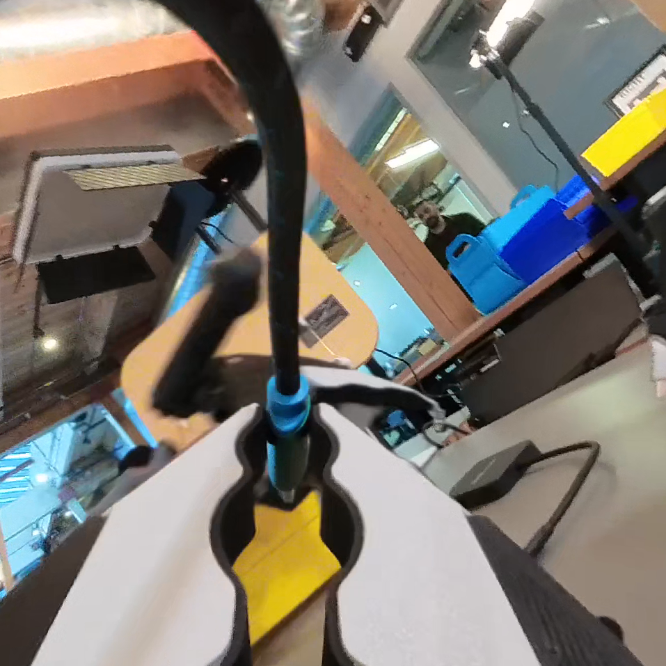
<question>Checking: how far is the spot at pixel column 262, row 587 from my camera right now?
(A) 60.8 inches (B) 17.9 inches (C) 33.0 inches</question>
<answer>B</answer>
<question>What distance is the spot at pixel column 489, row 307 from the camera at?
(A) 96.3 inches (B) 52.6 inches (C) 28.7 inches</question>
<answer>A</answer>
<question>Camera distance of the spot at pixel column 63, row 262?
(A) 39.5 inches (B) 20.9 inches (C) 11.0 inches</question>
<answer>A</answer>
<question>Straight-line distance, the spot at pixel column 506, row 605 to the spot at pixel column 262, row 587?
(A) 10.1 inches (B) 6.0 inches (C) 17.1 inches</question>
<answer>C</answer>
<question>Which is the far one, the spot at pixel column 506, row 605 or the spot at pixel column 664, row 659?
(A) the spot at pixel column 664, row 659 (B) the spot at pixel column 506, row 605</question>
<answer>A</answer>
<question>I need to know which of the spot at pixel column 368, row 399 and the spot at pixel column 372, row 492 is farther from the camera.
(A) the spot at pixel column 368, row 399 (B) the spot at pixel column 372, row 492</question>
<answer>A</answer>
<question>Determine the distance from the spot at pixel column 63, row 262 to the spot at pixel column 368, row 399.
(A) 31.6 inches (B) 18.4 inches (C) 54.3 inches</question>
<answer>A</answer>
